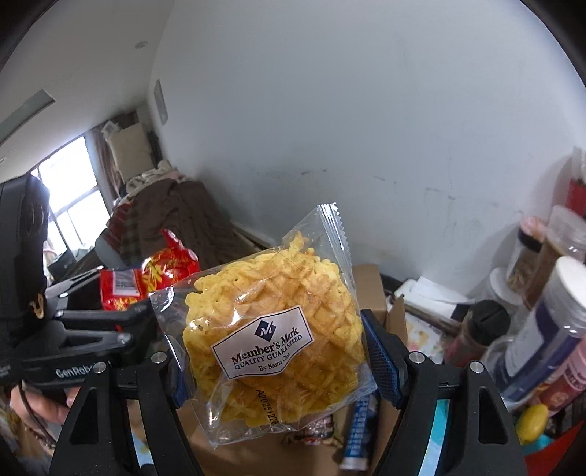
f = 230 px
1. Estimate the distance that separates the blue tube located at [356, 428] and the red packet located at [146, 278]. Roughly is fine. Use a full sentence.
The blue tube located at [356, 428] and the red packet located at [146, 278] are 25cm apart.
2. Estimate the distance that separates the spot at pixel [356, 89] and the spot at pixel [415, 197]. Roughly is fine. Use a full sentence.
The spot at pixel [356, 89] and the spot at pixel [415, 197] are 21cm apart.
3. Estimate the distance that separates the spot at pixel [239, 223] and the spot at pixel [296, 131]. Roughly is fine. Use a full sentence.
The spot at pixel [239, 223] and the spot at pixel [296, 131] are 65cm apart.
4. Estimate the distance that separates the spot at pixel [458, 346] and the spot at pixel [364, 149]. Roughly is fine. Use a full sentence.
The spot at pixel [458, 346] and the spot at pixel [364, 149] are 35cm apart.
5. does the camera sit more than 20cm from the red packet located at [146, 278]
Nope.
